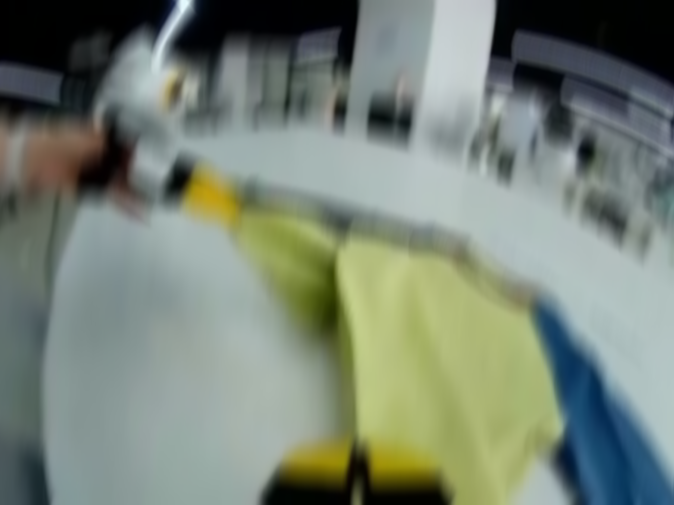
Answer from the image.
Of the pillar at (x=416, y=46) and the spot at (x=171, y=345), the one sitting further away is the pillar at (x=416, y=46).
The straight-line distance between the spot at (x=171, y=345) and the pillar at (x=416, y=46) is 119 in.
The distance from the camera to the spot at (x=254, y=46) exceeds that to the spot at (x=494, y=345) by 172 in.
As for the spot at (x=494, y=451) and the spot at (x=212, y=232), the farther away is the spot at (x=212, y=232).
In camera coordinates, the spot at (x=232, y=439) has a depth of 6 in.
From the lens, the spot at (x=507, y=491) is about 5 in away.
